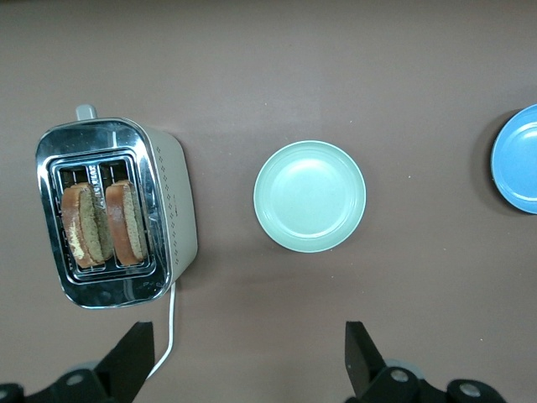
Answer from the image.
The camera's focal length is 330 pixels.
the mint-green plate near (310, 185) distance to camera	58.8 cm
remaining stroke from fingertips to the crusty bread slice near (123, 213)	21.8 cm
lateral correction for the mint-green plate near (310, 185)	right
the crusty bread slice near (123, 213) lateral offset from the fingertips	16.3 cm to the left
up-down alignment to the crusty bread slice near (123, 213), tool frame	3.3 cm up
up-down alignment to the mint-green plate near (310, 185), tool frame	6.1 cm up
